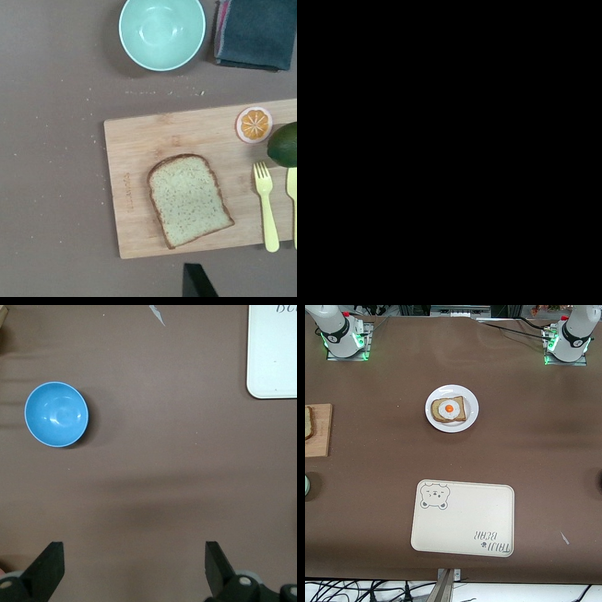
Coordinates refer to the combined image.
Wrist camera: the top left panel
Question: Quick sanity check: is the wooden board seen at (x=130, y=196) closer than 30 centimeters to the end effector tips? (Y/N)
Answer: N

